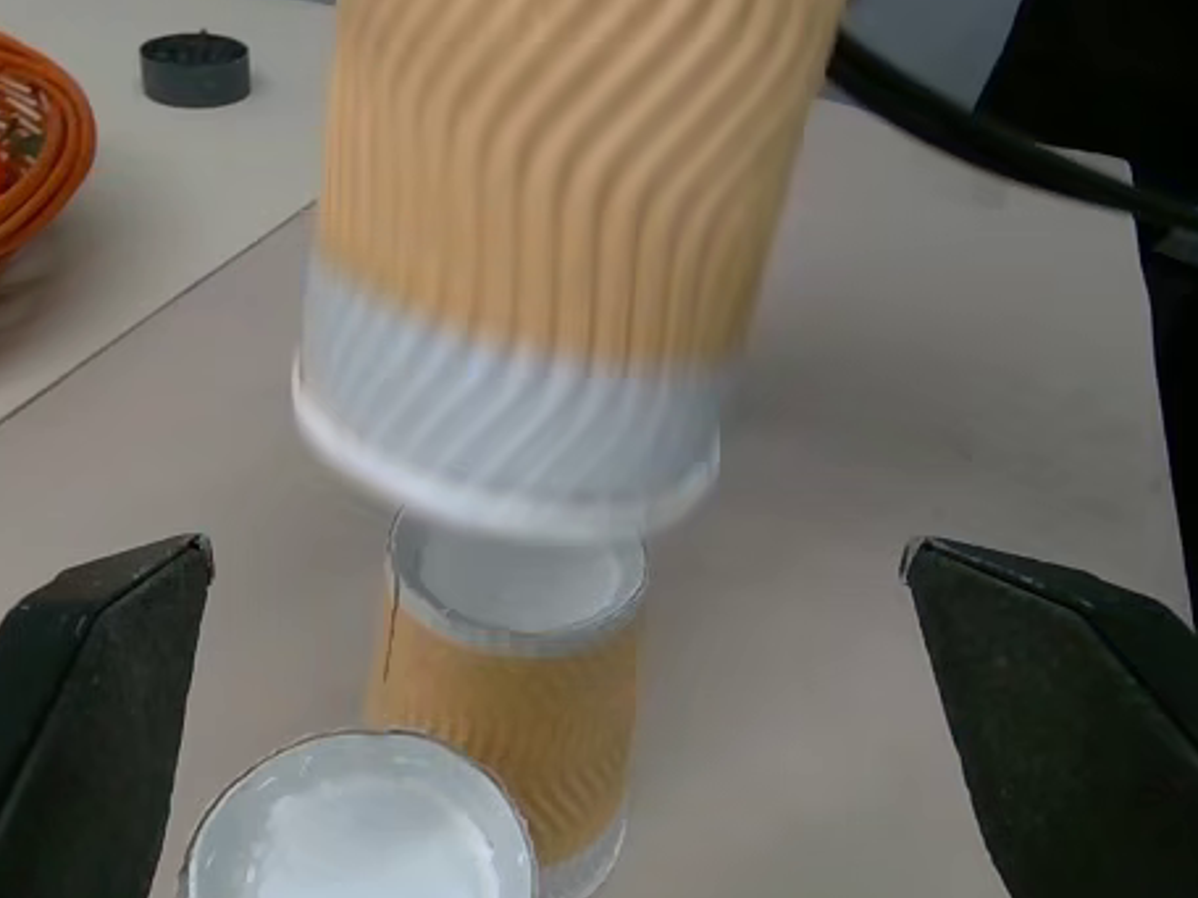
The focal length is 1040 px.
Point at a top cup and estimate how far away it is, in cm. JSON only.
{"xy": [581, 59], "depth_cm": 12.1}
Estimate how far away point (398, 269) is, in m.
0.14
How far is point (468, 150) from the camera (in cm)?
12.9
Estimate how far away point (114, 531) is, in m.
0.32
